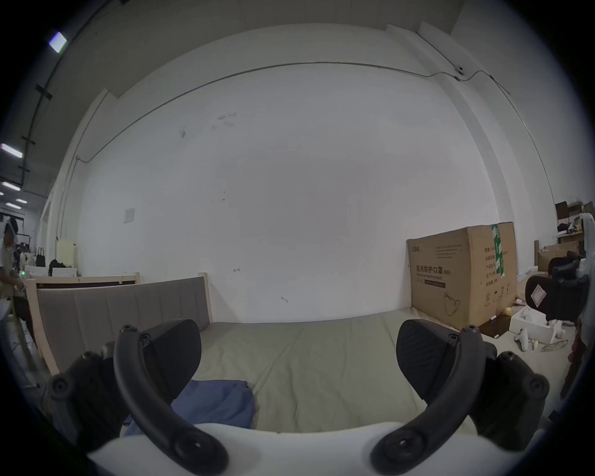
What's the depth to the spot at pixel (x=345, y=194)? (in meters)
about 1.218 meters

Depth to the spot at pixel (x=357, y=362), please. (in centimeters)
about 55.3 centimeters

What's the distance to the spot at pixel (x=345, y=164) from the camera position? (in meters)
about 1.242 meters

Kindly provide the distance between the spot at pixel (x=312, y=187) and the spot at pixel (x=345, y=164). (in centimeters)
about 32.1 centimeters

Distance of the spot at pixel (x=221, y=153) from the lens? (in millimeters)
about 1343 millimeters

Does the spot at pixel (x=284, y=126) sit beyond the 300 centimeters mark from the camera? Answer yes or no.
no

